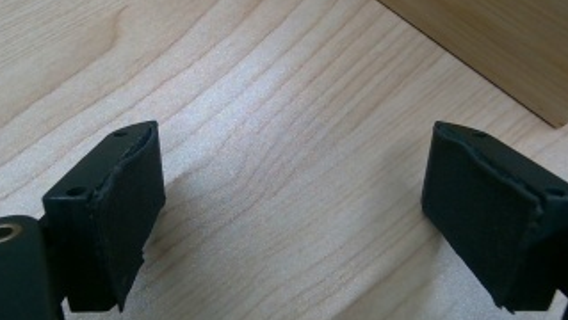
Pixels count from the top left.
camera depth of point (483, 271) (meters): 0.07
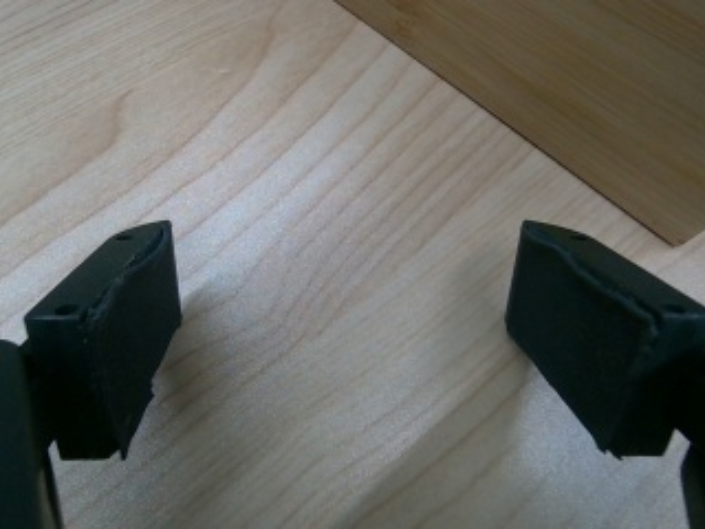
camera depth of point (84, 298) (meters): 0.06
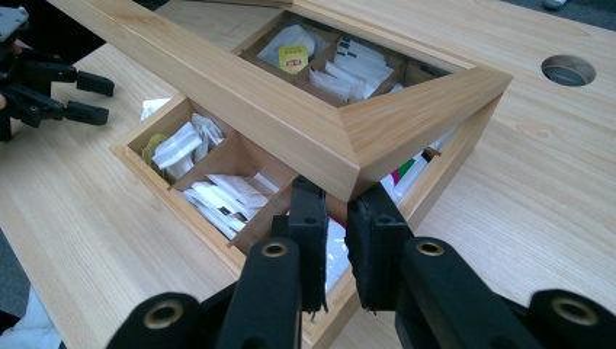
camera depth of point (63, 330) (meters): 0.27
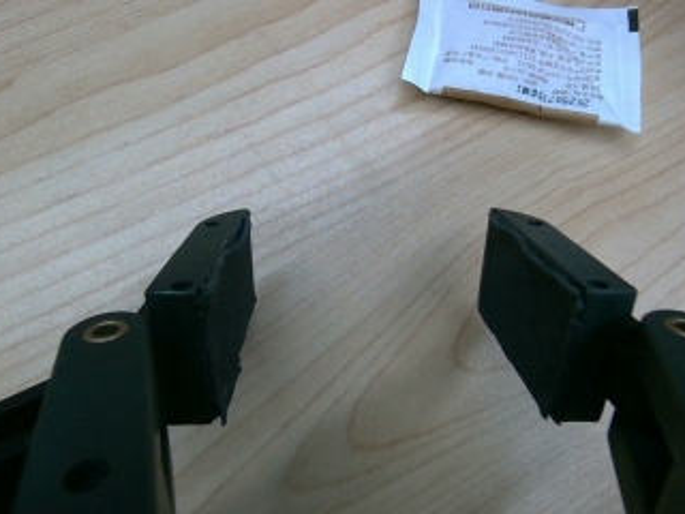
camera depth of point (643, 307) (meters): 0.11
